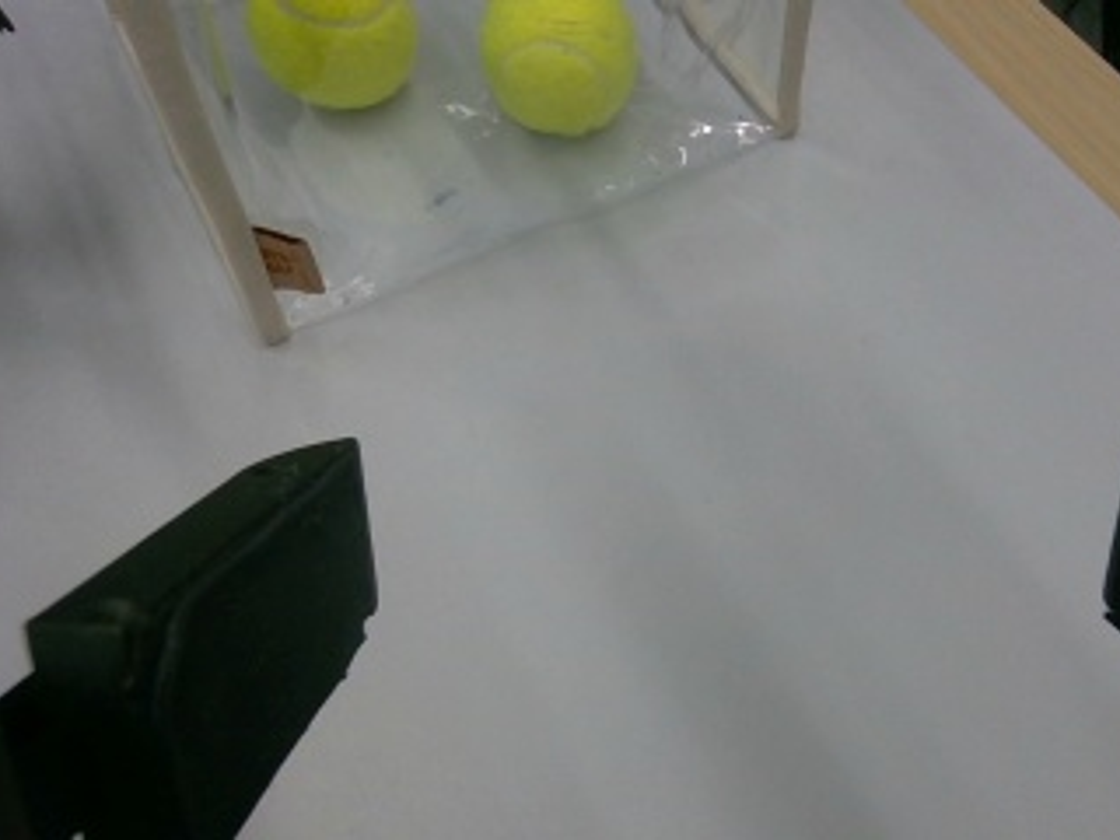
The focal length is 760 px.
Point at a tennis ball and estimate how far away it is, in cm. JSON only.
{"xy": [558, 43], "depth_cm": 30.9}
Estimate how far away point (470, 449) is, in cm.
28.1
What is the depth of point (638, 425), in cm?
28.9
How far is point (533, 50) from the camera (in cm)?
31.0
